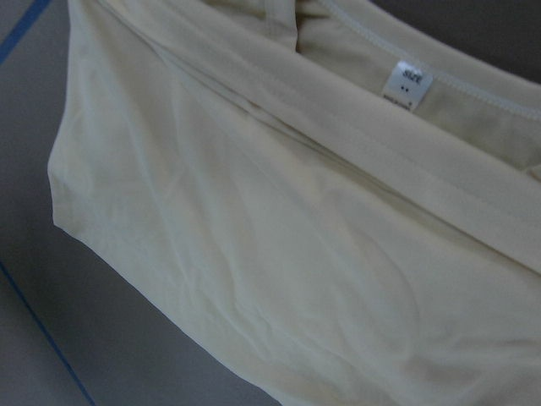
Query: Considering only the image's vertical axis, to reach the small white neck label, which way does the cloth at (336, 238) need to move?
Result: up
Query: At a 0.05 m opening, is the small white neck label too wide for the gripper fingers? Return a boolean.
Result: False
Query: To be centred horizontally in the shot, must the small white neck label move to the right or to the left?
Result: left
